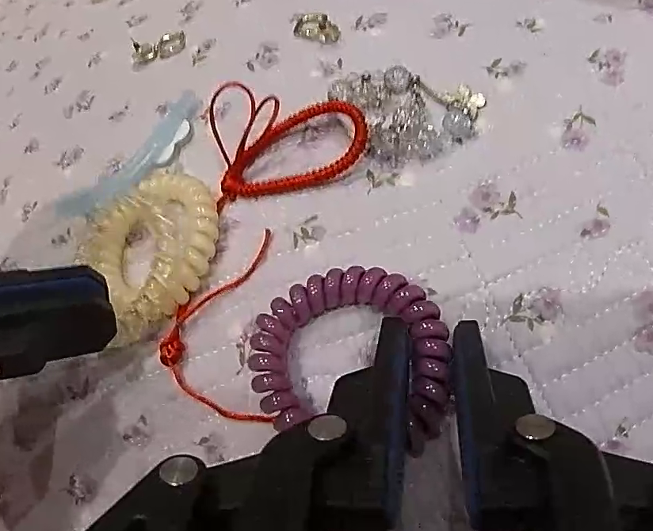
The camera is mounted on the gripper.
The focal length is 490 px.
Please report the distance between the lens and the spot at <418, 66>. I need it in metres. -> 0.176 metres
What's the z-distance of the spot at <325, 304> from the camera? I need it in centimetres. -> 13.9 centimetres
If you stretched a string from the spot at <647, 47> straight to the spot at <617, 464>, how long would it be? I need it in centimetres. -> 16.3 centimetres
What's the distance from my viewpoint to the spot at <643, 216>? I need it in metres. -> 0.123 metres
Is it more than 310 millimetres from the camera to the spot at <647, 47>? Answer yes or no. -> no
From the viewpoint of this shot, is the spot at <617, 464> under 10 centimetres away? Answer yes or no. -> yes
